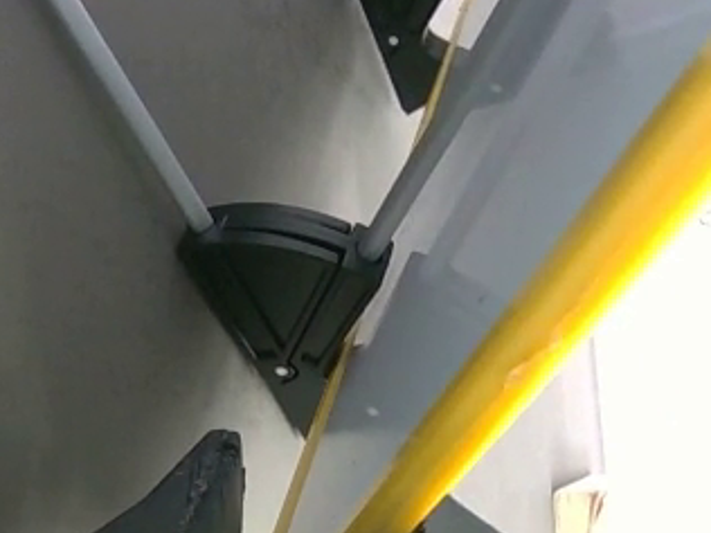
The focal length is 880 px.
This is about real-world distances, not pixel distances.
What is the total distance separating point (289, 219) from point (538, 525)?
15.40 inches

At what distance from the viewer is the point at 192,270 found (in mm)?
190

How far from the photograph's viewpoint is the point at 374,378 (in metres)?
0.140

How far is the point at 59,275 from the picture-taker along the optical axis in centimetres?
14.9

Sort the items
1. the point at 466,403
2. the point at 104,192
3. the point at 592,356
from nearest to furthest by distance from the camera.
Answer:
the point at 466,403
the point at 104,192
the point at 592,356

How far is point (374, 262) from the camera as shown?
0.621ft

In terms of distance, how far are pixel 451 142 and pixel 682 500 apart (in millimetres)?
804

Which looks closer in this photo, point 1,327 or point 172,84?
point 1,327

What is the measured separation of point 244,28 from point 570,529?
1.449ft

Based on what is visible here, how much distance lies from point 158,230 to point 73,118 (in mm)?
31

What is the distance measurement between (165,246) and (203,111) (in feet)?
0.124

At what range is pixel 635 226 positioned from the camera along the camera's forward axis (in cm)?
7.5

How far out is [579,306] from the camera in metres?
0.082

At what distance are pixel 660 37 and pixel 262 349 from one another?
0.464ft

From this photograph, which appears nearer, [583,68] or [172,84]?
[583,68]

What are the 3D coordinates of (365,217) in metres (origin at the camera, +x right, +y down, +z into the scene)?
(0.003, -0.016, 0.298)

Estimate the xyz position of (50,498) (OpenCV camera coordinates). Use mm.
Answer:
(-50, 38, 140)

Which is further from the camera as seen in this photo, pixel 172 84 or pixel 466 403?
pixel 172 84

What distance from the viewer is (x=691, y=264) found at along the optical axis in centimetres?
89.4

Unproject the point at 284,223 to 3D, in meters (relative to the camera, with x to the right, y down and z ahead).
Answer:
(-0.015, -0.009, 0.188)

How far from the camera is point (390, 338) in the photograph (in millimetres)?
146

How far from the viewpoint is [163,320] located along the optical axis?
0.178 meters

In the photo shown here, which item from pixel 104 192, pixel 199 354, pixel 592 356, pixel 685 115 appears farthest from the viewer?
pixel 592 356
